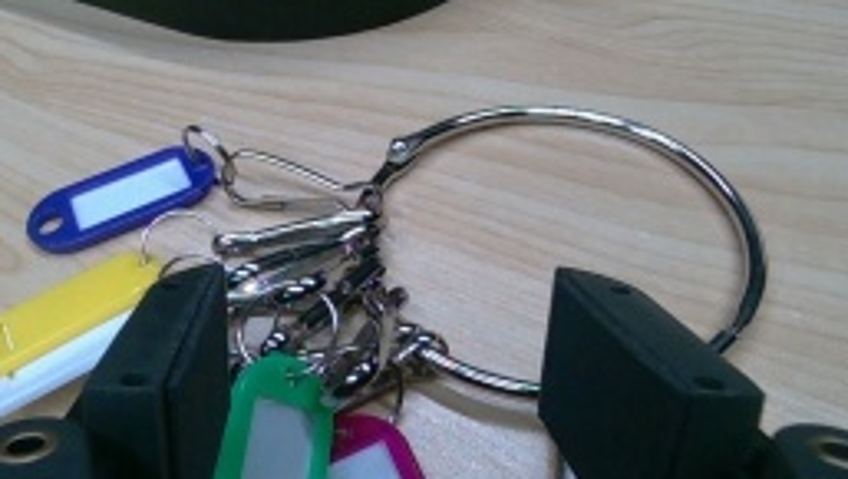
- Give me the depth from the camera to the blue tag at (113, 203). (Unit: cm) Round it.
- 17 centimetres
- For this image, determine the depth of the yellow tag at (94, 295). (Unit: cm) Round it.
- 15 centimetres
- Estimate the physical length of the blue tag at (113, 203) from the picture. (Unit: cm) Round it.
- 5 centimetres
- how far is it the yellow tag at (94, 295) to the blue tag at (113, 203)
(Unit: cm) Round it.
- 3 centimetres
